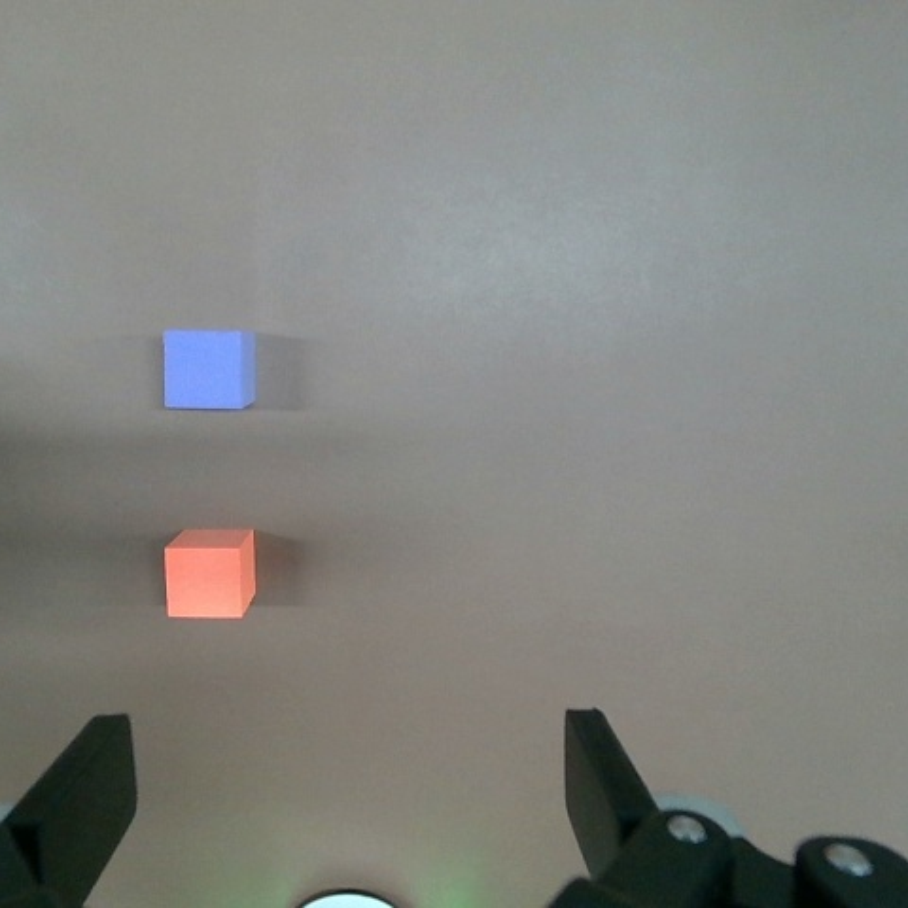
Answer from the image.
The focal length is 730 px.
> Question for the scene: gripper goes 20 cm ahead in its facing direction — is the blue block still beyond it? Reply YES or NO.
YES
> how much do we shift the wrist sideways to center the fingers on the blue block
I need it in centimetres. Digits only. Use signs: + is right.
-13.0
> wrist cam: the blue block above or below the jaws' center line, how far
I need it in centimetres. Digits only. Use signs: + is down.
-8.4
